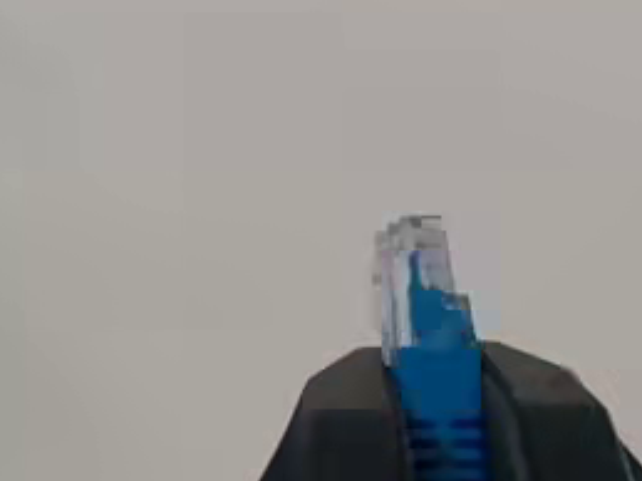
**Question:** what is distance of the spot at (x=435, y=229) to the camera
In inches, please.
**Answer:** 4.2

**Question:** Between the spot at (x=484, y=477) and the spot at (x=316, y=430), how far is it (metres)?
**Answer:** 0.014

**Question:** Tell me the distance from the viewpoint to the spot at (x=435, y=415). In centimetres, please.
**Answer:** 8.0

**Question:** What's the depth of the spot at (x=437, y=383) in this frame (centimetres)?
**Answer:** 8.2

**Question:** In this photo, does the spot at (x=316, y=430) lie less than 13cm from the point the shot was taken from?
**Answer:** yes

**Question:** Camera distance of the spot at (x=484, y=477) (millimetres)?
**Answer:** 78

